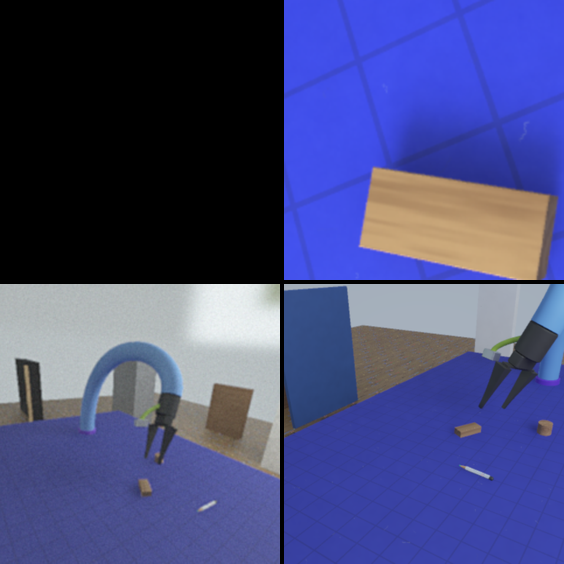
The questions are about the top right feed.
Checking: how far is the block at 459,223 from my camera right now?

7.1 inches.

Camera distance of the point at 507,63?

7.9 inches.

Estimate depth: the point at 343,95.

9.0 inches.

For the log: distance between the block at 459,223 and the point at 507,63?

2.6 inches.

camera to the point at 383,52 distance pls

8.8 inches.

What distance is the point at 426,114 from the camera at?

8.3 inches.

